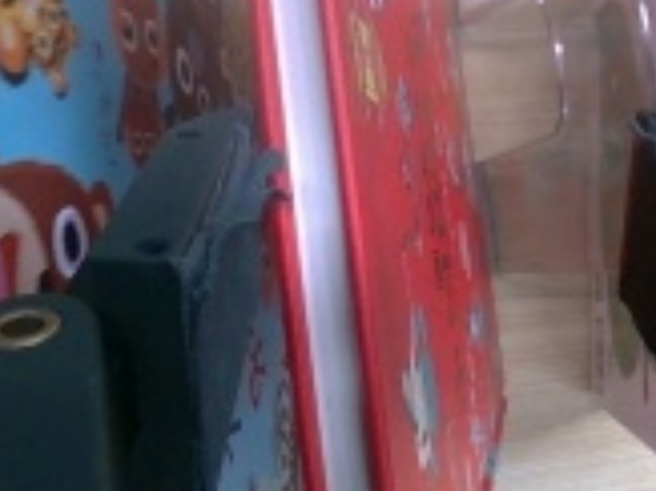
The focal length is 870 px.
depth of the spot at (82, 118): 15.4 cm
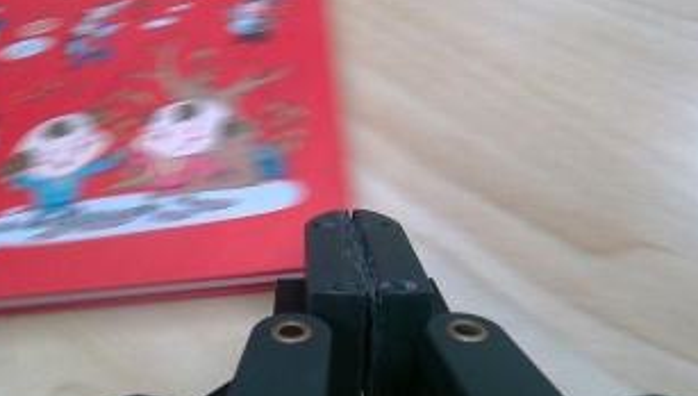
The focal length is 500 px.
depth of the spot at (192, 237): 12.2 cm
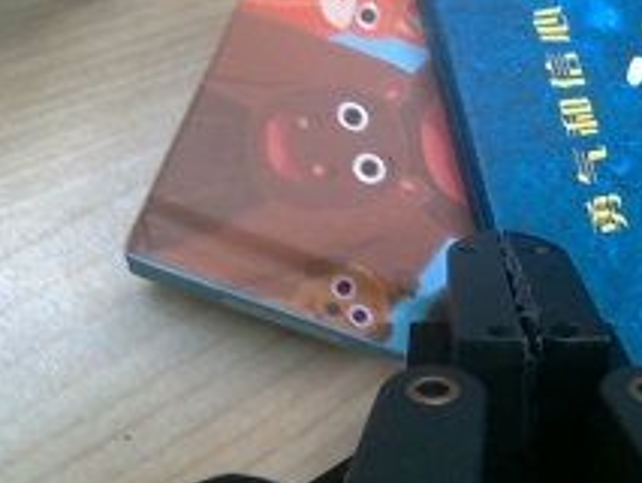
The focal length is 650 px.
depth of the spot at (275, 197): 11.0 cm
